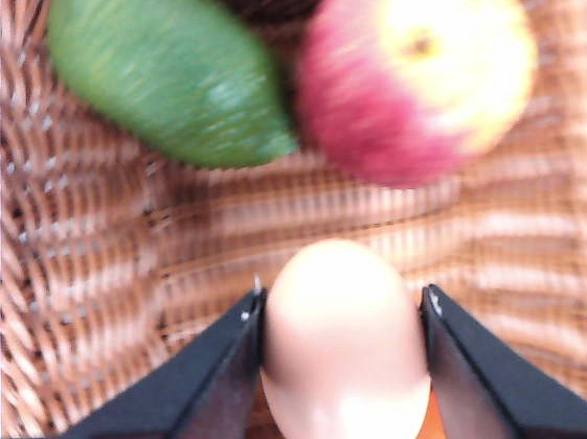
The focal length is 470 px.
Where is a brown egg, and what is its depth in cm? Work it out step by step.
Position in the image: (345, 371)
Endpoints: (264, 339), (423, 339)
Span in pixels = 423 - 264 = 159 px
True span ≈ 3.9 cm
Distance from the camera = focal length · true span / span in pixels = 470 · 3.9 / 159 = 11.5 cm
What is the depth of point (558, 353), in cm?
17.4
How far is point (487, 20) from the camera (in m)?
0.13
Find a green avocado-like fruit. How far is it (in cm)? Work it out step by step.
Position in the image: (159, 58)
Endpoints: (133, 132), (217, 3)
Span in pixels = √((217 - 133)² + (132 - 3)²) = 154 px
True span ≈ 4.7 cm
Distance from the camera = focal length · true span / span in pixels = 470 · 4.7 / 154 = 14.3 cm
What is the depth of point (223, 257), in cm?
19.2
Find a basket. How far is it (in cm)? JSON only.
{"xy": [131, 245], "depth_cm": 17.9}
